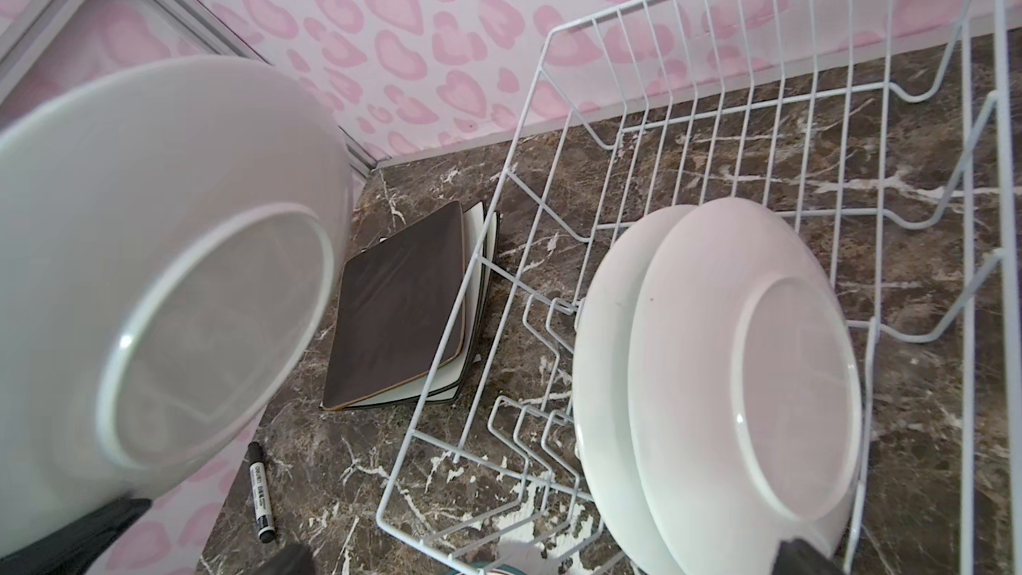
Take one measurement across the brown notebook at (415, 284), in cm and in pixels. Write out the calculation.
True span ≈ 21.4 cm
Opposite edges: (396, 402), (427, 215)
Span in pixels = √((427 − 396)² + (402 − 215)²) = 190 px
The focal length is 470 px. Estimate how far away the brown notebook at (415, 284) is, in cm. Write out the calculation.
Distance = focal length × true span ÷ span in pixels = 470 × 21.4 ÷ 190 = 52.9 cm
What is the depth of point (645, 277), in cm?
21.6
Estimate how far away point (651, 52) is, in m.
0.50
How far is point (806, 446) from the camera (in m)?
0.24
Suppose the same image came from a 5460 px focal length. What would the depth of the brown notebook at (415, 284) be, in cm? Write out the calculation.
Distance = focal length × true span ÷ span in pixels = 5460 × 21.4 ÷ 190 = 615.0 cm
